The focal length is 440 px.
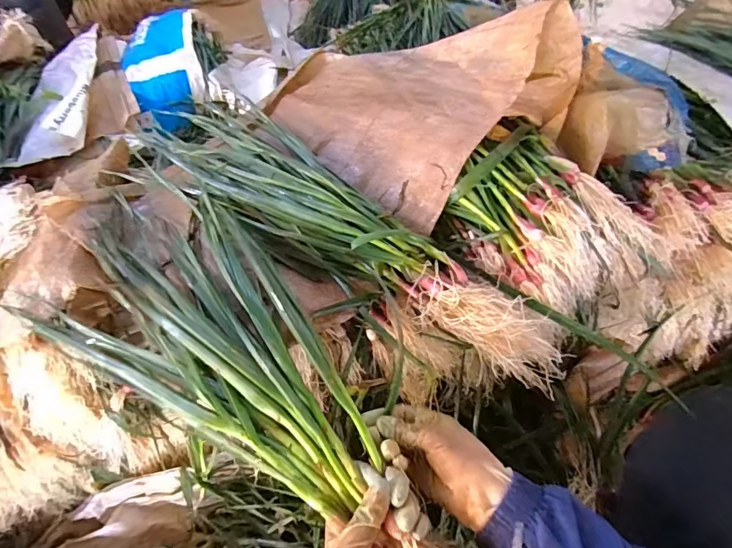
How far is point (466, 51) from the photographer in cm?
68.8

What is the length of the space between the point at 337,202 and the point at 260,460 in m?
0.330

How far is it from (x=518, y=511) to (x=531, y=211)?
0.320 m

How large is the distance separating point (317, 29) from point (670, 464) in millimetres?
1890

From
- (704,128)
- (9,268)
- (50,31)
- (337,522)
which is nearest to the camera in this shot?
(337,522)

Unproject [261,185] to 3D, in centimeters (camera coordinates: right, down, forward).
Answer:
(-15.2, -12.9, 64.2)

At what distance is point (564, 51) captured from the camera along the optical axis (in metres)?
0.613

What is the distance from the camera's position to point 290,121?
0.785 metres

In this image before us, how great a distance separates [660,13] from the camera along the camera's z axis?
1.166 m

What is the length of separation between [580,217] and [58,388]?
0.687m

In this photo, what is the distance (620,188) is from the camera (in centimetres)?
64.1

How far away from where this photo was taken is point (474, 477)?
1.214ft

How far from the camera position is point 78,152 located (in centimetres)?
105.6

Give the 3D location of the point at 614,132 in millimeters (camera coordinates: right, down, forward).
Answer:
(336, -191, 597)

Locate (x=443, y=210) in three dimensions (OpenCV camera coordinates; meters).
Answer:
(0.100, -0.082, 0.571)

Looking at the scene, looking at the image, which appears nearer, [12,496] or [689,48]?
[12,496]

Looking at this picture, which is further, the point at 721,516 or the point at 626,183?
the point at 626,183

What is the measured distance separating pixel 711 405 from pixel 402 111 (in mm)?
520

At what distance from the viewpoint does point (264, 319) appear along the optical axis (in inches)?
18.81

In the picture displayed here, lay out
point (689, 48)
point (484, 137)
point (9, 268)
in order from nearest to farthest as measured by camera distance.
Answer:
point (484, 137)
point (9, 268)
point (689, 48)

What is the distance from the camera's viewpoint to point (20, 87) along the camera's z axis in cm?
113.1

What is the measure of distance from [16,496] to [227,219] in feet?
1.662
